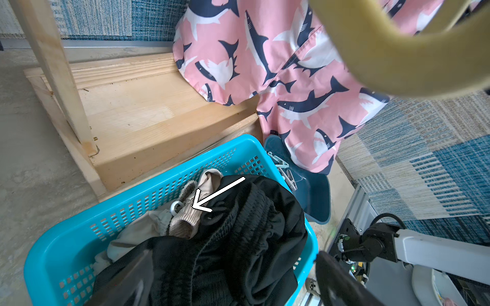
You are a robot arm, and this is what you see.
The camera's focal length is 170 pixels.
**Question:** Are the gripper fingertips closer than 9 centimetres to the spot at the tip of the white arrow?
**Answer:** nope

